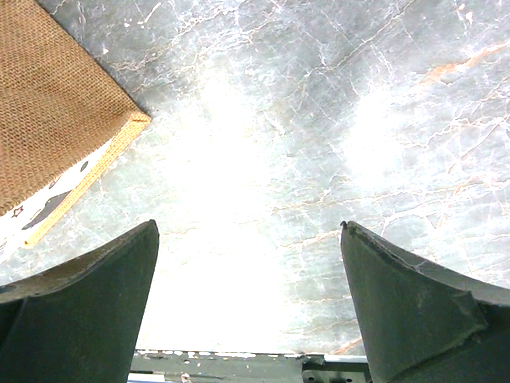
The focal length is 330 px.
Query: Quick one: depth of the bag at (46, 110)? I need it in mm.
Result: 197 mm
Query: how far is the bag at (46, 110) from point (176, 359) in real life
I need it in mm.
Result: 326 mm
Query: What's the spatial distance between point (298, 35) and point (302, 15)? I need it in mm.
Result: 11 mm
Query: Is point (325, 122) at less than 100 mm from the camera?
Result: no
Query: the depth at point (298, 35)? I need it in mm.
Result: 213 mm
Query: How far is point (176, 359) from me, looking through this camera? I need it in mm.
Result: 398 mm
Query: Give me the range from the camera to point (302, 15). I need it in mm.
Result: 207 mm
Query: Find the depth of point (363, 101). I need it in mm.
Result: 224 mm
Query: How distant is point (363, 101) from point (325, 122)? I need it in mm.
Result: 29 mm
